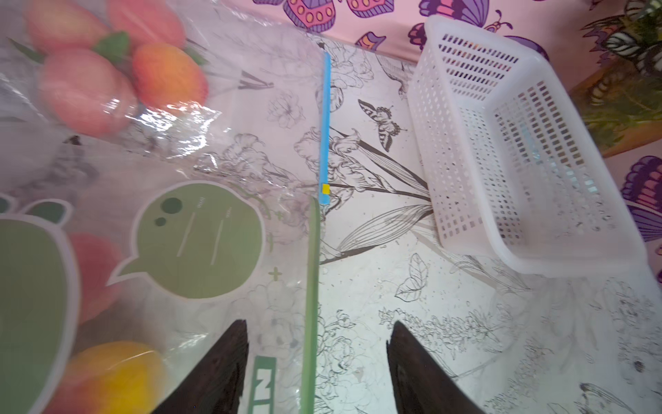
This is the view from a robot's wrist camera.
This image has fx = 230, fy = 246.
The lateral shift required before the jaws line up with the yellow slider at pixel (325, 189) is 0.7 centimeters right.
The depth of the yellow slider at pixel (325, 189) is 30.5 centimeters.
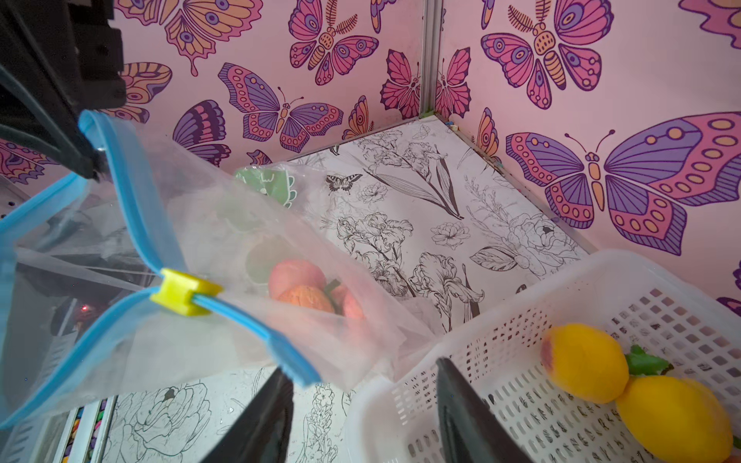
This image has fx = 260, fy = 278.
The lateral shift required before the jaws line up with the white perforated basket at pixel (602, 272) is 26.0 centimeters right.
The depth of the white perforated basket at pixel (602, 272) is 28.6 centimeters.
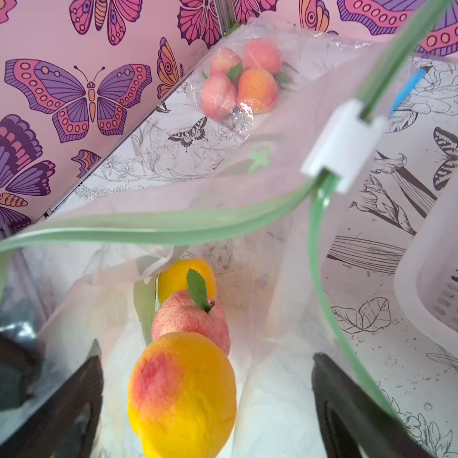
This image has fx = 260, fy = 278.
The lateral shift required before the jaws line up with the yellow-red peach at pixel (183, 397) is 1.3 centimeters left.
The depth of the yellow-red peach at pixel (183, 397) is 14.1 centimeters.
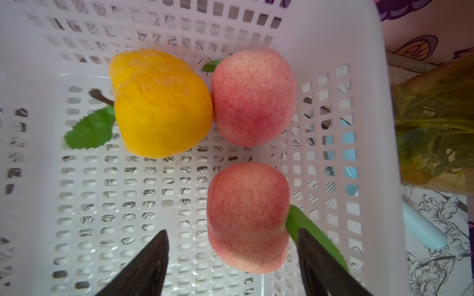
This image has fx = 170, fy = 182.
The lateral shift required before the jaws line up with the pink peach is 0.8 centimeters right.
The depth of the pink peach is 10.4 centimeters.
